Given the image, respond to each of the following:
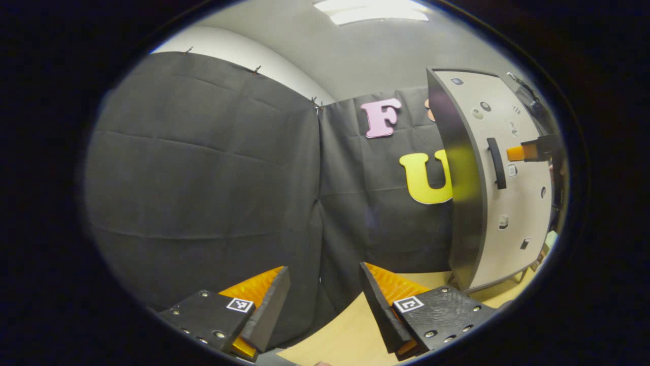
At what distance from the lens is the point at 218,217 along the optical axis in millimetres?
564

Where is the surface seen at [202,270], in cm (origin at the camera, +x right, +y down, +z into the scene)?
(-48.8, 39.0, 42.7)

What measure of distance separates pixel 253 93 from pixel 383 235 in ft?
4.223

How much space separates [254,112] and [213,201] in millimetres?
616

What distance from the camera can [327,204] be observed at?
1.094m

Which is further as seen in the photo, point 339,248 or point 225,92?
point 339,248

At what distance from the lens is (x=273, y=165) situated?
869 millimetres

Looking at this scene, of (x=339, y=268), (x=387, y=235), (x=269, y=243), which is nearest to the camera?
(x=269, y=243)

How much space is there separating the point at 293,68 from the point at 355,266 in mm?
3141

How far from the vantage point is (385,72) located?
2.077 m

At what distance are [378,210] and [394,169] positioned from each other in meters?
0.302

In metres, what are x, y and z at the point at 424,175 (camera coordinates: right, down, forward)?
(0.577, -0.066, 0.803)

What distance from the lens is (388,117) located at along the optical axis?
1003 mm

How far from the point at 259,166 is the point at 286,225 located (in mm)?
389

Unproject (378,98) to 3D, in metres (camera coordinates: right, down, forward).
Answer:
(0.439, -0.794, 1.084)

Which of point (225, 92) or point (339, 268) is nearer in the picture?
point (225, 92)

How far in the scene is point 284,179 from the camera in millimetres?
914

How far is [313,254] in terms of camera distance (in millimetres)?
944

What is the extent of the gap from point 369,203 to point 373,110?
78.6cm

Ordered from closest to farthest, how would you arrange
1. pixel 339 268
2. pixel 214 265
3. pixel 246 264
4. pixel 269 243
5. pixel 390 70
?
1. pixel 214 265
2. pixel 246 264
3. pixel 269 243
4. pixel 339 268
5. pixel 390 70

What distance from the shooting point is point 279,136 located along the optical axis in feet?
3.089

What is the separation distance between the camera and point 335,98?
9.851ft
